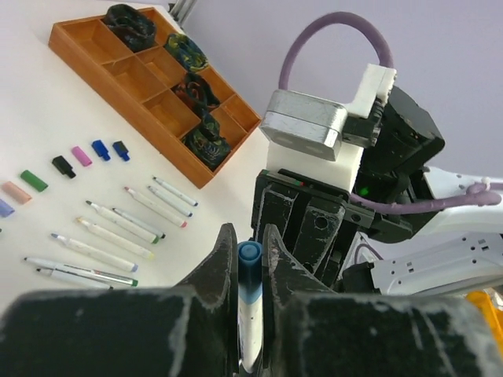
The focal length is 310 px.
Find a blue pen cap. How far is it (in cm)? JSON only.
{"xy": [5, 210], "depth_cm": 34.9}
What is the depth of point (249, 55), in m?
0.80
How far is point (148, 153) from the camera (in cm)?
52.9
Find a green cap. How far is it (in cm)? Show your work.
Pixel: (27, 176)
Opposite edges: (22, 172), (44, 188)
Size in the image = √((44 - 22)² + (188 - 172)²) = 27 px
True size ≈ 3.2 cm
Distance from the camera = focal length × true size / size in the image = 310 × 3.2 / 27 = 36.7 cm
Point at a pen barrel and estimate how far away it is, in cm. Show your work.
Pixel: (77, 247)
Opposite edges: (67, 242), (135, 269)
Size in the image = √((135 - 67)² + (269 - 242)²) = 73 px
True size ≈ 9.1 cm
Distance from the camera = focal length × true size / size in the image = 310 × 9.1 / 73 = 38.6 cm
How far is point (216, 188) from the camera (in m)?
0.59
